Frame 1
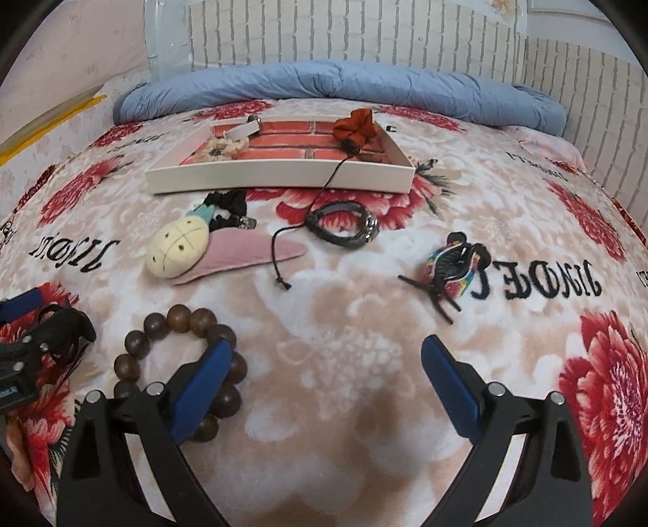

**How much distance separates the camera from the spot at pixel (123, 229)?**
22.1 centimetres

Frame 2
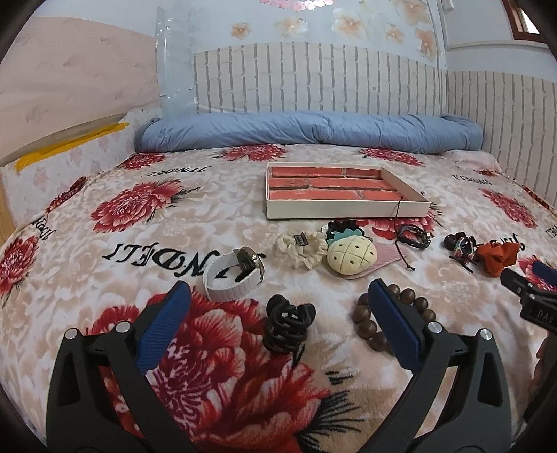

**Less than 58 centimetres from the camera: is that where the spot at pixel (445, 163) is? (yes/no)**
no

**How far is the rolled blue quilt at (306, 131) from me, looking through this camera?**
90.7 centimetres

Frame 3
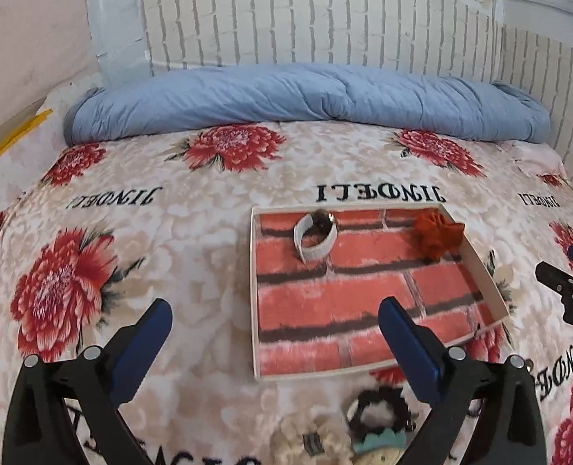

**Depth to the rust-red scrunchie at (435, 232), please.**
31.6 centimetres

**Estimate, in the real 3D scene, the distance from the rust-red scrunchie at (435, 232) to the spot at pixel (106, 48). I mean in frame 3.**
139.2 centimetres

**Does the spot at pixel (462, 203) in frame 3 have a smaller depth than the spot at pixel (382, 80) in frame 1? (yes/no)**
yes

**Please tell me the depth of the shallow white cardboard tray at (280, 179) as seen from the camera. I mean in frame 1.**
25.9 centimetres

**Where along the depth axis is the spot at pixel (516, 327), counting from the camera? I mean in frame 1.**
14.9 centimetres

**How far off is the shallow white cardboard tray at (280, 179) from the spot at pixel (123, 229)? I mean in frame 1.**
19.8 centimetres

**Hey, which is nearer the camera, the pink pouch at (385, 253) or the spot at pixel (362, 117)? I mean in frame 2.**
the pink pouch at (385, 253)

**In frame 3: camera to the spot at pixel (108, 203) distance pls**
42.4 centimetres

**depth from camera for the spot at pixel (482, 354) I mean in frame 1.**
13.4 centimetres

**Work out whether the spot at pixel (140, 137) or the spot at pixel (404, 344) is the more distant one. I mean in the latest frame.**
the spot at pixel (140, 137)

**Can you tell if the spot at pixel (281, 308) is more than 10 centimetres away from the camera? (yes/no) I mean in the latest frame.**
yes

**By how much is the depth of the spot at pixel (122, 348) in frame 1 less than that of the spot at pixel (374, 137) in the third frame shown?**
51.0 centimetres

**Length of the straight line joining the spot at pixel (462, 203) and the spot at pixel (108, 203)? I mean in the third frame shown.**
73.9 centimetres

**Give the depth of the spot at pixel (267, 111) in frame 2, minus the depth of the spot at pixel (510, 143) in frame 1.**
65.6 centimetres

